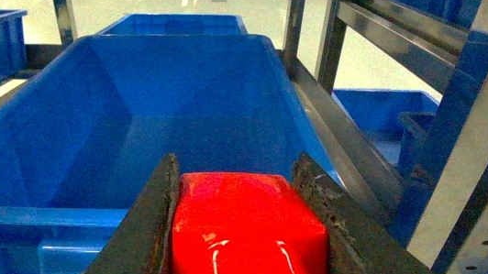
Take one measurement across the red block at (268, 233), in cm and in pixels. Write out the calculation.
Actual size ≈ 3.1 cm
Endpoints: (171, 233), (327, 233)
Size in the image = 327 − 171 = 156 px
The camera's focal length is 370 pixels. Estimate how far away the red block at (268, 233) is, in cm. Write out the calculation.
Distance = focal length × actual size / size in the image = 370 × 3.1 / 156 = 7.4 cm
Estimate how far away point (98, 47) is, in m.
0.66
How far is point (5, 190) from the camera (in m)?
0.37
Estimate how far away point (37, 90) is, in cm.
45.3
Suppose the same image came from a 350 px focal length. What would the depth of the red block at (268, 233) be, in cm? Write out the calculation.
Distance = focal length × actual size / size in the image = 350 × 3.1 / 156 = 7.0 cm
